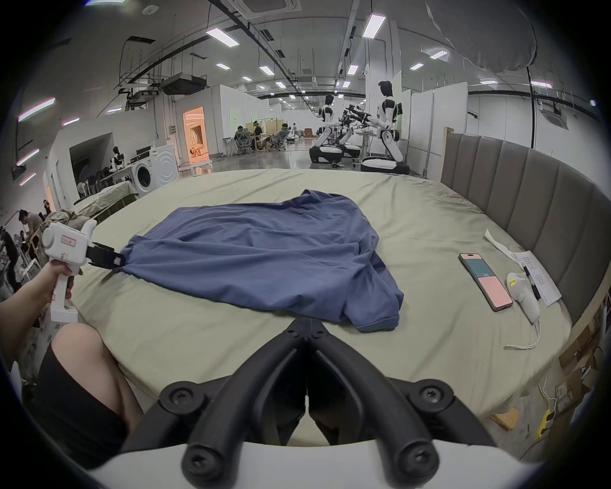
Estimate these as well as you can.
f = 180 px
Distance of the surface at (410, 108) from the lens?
112.7 inches.

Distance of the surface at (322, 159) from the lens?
143.6 inches.

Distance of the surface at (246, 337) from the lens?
7.8 inches.

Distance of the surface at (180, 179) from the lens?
43.7 inches.

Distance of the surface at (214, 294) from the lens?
9.6 inches.

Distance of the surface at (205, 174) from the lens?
43.6 inches.

